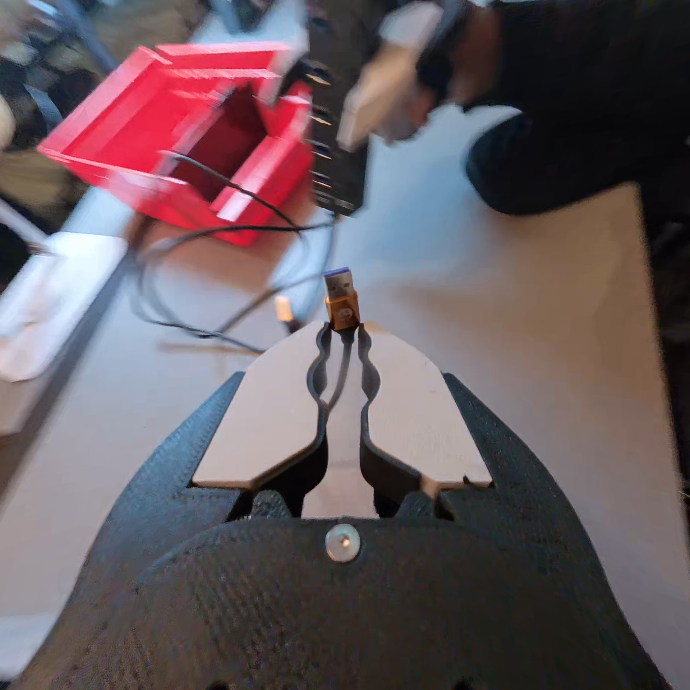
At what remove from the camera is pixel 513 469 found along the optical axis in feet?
0.22

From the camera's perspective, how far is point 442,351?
249mm

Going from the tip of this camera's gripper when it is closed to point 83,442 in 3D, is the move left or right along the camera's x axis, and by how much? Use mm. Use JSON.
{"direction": "left", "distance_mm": 275}

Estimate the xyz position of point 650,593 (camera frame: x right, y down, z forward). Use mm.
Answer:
(175, 142, 166)

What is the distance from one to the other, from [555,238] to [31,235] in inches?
25.44

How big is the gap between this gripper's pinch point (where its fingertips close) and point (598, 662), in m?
0.12

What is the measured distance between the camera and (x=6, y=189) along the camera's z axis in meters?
2.33

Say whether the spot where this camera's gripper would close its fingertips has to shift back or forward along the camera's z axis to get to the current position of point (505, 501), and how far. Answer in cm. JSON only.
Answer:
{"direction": "back", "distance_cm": 8.4}

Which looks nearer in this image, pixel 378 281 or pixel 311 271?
pixel 378 281

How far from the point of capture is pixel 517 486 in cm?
6.3

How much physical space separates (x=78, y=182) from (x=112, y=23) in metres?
3.17

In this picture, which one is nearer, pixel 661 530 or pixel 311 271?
pixel 661 530

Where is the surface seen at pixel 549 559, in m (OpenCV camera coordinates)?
(0.036, 0.038, 0.051)

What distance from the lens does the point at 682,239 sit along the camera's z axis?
0.31 m

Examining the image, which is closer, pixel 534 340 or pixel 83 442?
pixel 534 340

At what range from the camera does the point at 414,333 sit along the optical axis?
0.26m

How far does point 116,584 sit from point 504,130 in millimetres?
420

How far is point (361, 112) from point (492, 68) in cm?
16.1

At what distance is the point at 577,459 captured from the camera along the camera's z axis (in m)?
0.20

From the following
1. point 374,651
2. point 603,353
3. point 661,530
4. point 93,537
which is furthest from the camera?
point 93,537

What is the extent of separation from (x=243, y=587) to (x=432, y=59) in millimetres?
258

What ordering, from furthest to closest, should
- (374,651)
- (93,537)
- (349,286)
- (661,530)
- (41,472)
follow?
(41,472) > (93,537) > (661,530) > (349,286) > (374,651)

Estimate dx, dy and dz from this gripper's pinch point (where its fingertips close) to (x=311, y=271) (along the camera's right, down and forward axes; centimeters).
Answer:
(-3.6, -7.2, 17.5)

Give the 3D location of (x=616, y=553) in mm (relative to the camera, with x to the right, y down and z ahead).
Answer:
(164, 126, 175)

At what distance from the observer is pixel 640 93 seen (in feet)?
0.80

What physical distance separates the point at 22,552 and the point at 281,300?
338 millimetres

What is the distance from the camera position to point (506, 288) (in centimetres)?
25.6
